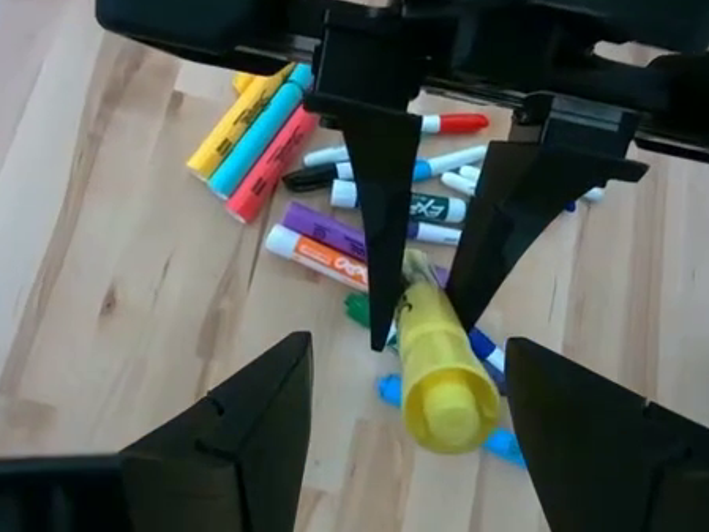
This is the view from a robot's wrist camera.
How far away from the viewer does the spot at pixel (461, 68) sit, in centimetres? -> 12.4 cm.
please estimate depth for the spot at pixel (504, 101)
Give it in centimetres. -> 14.4 cm.
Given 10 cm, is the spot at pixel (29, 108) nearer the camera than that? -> No.
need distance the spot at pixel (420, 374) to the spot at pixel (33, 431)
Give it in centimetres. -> 30.8 cm.
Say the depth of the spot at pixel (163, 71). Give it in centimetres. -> 36.3 cm.
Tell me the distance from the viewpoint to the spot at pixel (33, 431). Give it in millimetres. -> 311 mm.
